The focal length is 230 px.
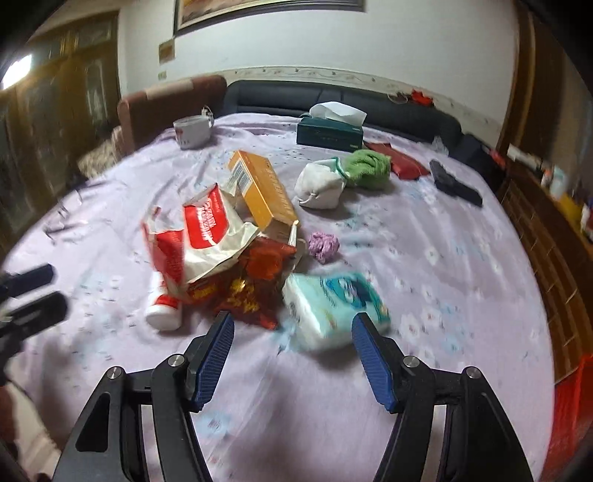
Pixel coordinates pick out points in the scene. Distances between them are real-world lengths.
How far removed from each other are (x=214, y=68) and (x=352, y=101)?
141.4 cm

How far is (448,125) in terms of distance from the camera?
101.2 centimetres

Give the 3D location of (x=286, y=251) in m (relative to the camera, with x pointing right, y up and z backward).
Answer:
(-0.005, 0.003, -0.176)

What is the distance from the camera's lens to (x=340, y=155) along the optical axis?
16.85 inches

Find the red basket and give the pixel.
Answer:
(567, 404)

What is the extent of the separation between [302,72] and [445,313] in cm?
188.5

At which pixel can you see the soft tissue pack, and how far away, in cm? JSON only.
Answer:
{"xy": [335, 310], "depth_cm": 14.0}

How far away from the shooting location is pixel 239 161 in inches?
8.77

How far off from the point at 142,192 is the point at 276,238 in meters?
0.270

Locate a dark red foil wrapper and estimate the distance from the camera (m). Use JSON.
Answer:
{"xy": [256, 286], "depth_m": 0.162}

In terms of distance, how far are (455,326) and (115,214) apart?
45.7 centimetres

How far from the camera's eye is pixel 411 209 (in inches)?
11.97

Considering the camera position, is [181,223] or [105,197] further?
[105,197]

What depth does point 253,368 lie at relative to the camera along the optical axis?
147 mm

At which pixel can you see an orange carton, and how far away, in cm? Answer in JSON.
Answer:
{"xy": [263, 193], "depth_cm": 20.4}

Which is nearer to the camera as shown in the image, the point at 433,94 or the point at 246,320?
the point at 246,320

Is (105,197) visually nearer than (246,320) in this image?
No

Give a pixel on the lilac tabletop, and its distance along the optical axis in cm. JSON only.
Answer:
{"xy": [445, 260], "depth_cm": 23.3}

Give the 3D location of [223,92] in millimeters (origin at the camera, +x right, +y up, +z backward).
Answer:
(-612, 1454, -1566)

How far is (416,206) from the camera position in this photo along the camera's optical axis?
12.26 inches

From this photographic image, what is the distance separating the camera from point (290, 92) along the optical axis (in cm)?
130.5

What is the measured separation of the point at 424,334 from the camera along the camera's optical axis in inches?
6.59

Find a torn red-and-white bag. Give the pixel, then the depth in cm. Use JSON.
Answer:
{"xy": [200, 237], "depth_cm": 16.9}
